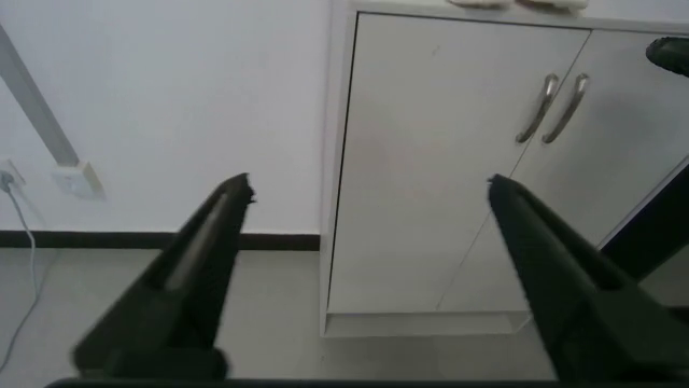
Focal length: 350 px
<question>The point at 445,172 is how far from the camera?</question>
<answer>It's roughly 418 mm from the lens.</answer>
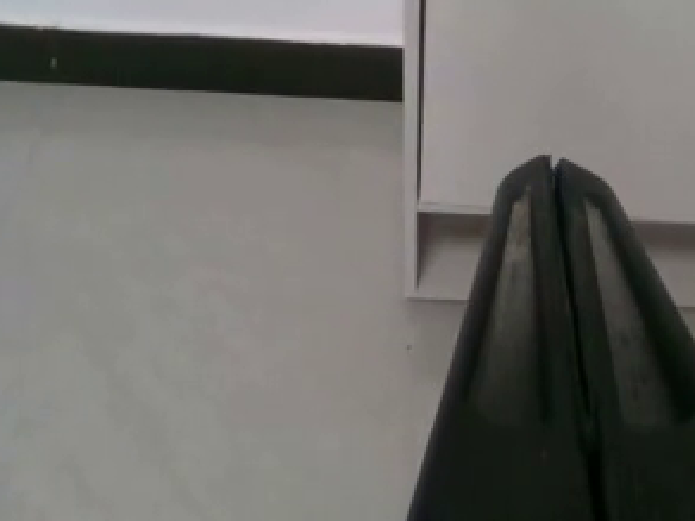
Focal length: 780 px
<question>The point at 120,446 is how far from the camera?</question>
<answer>It's roughly 558 mm from the lens.</answer>
